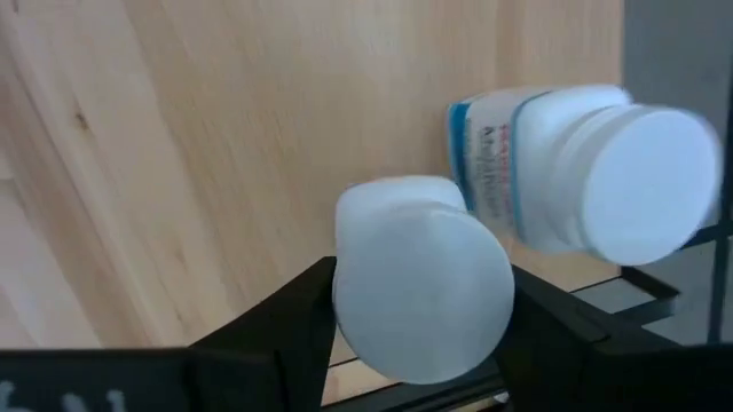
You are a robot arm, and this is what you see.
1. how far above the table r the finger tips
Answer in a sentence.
To bring its tips level with the table, the hand must descend 5.7 centimeters.
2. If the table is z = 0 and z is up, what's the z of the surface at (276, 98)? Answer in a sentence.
Measured up from the table, the surface at (276, 98) is at 0.0 centimeters.
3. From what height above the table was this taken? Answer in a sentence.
The lens's height over the table is 15.4 centimeters.
